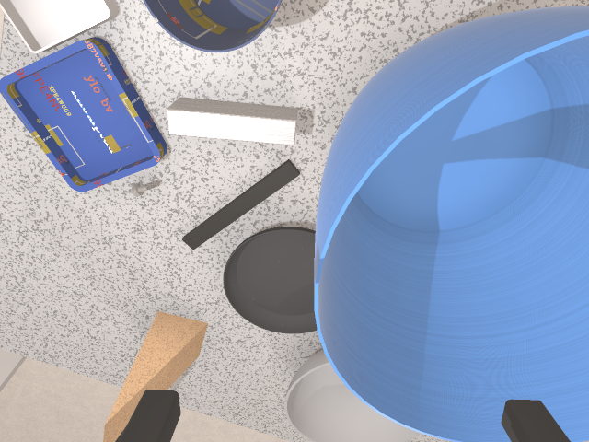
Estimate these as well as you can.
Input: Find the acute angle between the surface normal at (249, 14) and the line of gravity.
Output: 0 degrees
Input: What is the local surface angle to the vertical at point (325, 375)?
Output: 81 degrees
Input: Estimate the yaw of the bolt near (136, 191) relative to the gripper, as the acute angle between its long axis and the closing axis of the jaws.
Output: 21 degrees
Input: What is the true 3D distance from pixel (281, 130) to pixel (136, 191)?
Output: 16.0 centimeters
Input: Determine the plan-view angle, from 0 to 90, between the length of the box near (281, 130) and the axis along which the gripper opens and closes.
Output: 5 degrees
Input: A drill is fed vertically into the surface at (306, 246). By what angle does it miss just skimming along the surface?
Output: 90 degrees
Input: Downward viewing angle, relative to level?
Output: 59 degrees
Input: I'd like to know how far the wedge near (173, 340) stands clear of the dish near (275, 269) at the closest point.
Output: 6.3 centimeters
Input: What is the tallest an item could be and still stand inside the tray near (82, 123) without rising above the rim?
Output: 1.3 centimeters
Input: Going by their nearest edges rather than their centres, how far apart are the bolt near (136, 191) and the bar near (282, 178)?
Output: 5.6 centimeters
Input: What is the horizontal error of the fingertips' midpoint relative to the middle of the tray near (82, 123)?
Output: 20.2 centimeters
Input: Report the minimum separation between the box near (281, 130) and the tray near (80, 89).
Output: 2.4 centimeters
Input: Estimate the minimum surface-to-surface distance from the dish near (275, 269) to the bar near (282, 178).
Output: 2.1 centimeters
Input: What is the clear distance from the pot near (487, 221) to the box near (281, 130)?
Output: 3.3 centimeters
